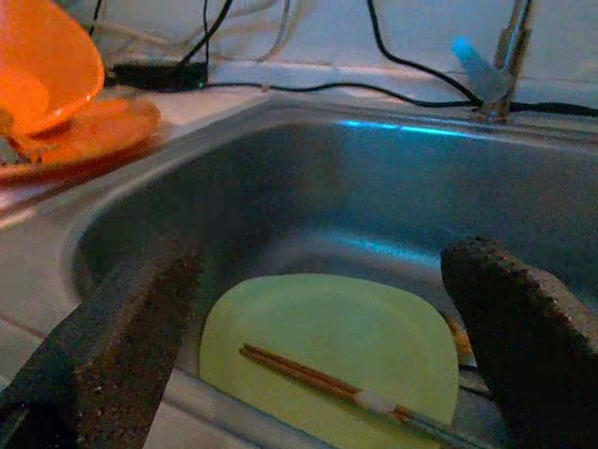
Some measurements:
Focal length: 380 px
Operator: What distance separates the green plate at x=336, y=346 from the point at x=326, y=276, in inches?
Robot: 3.9 in or so.
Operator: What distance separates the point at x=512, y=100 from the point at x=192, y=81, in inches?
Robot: 16.8 in or so.
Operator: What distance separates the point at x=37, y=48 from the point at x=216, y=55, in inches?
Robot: 9.5 in or so.
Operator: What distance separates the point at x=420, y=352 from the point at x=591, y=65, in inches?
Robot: 13.6 in or so.
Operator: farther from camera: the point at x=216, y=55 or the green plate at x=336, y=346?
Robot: The point at x=216, y=55, I'd say.
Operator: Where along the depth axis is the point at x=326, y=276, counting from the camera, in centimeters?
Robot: About 42.1 cm from the camera.
